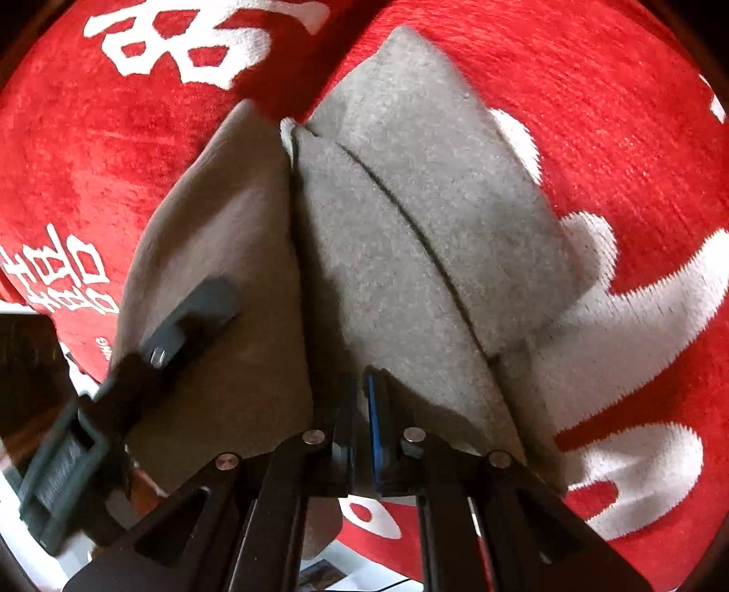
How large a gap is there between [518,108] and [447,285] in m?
0.08

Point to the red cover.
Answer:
[638,137]

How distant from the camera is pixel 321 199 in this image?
13.5cm

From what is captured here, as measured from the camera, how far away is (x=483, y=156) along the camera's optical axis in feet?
0.26

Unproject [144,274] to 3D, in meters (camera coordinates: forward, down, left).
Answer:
(0.100, -0.016, 0.097)

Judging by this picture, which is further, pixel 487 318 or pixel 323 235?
pixel 323 235

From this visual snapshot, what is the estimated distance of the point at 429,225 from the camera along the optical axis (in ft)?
0.34

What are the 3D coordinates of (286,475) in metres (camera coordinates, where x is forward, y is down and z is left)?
(0.062, 0.043, 0.019)

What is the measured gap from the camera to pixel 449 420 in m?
0.10

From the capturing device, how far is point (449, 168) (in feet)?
0.30

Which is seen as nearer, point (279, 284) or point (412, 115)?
point (412, 115)

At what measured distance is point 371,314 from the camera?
0.402ft

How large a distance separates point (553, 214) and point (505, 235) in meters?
0.02

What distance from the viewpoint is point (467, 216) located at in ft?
0.30

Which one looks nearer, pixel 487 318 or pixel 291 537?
pixel 291 537

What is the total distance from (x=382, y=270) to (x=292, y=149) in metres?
0.10

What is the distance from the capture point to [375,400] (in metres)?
0.10

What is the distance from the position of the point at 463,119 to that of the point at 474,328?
8.2 centimetres
